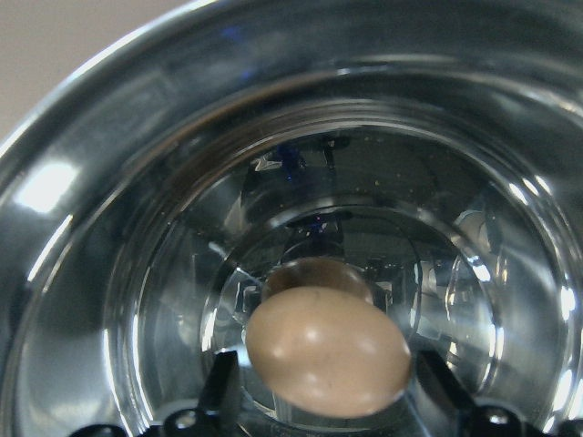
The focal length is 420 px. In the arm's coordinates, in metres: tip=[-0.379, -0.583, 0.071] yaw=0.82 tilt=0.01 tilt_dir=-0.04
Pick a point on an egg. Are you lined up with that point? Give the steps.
Egg: pixel (328, 350)
Going straight down, the gripper lands at: (326, 371)
Offset right in the picture: about -0.001 m
Offset up in the picture: about 0.021 m
Picture right, in the arm's axes = (cos(yaw), sin(yaw)) = (cos(0.82), sin(0.82)) = (0.682, 0.731)
Picture up, in the arm's axes = (-sin(yaw), cos(yaw)) = (-0.731, 0.682)
Move = offset right * picture right + offset up * picture up = -0.001 * (0.682, 0.731) + 0.021 * (-0.731, 0.682) = (-0.016, 0.014) m
Target = tip + move = (-0.379, -0.583) + (-0.016, 0.014) = (-0.395, -0.569) m
Length of the move = sqrt((-0.016)^2 + 0.014^2) = 0.021 m
Lined up (within 0.02 m)? 0.021 >= 0.02, so no
